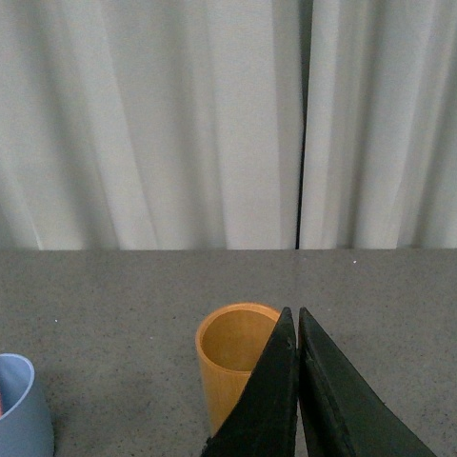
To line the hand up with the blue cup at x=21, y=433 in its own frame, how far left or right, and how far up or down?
left: 18.9 cm and down: 21.1 cm
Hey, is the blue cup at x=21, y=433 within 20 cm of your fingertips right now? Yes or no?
no
